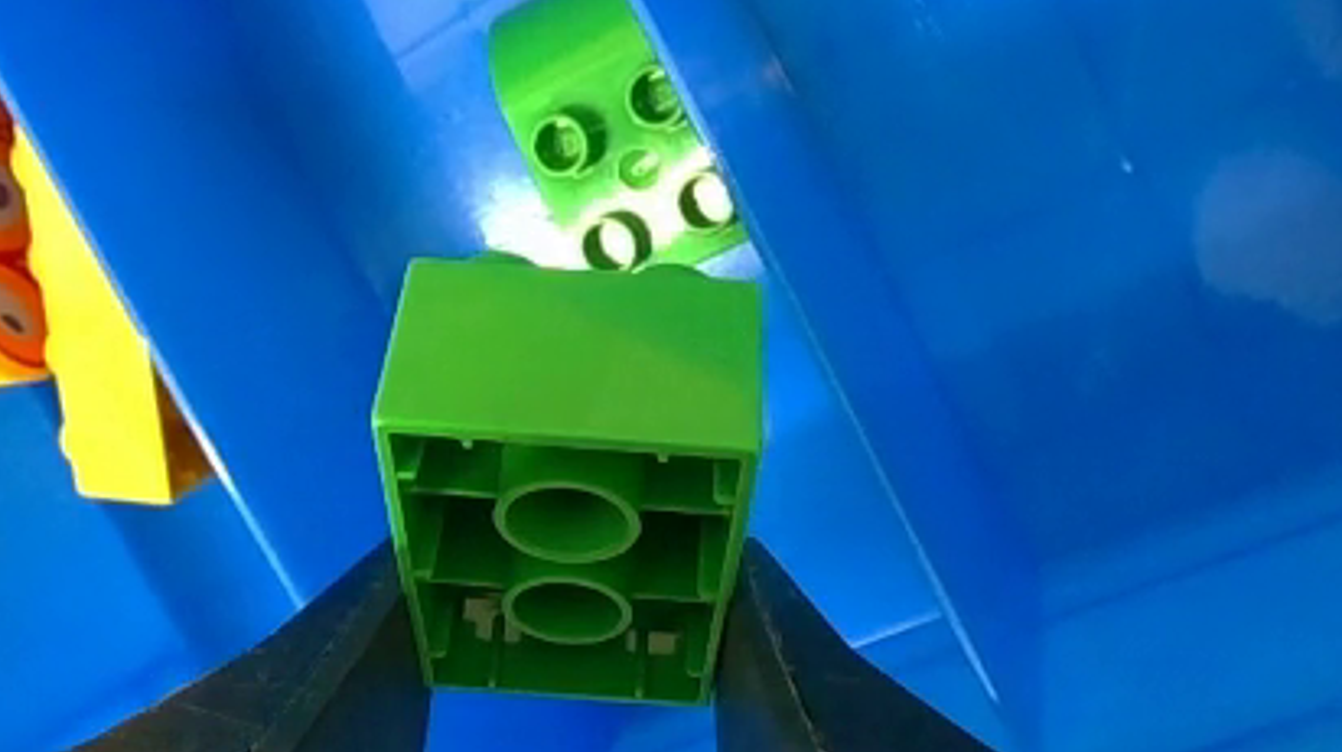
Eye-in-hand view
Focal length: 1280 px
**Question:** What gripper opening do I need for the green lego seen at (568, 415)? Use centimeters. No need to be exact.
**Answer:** roughly 3 centimeters

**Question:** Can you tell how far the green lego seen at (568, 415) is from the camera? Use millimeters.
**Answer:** 106 millimeters, roughly.

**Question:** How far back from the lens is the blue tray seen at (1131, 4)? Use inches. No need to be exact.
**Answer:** Somewhere near 7 inches.

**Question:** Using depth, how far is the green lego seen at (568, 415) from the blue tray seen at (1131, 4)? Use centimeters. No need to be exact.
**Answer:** Straight line: 12 centimeters.

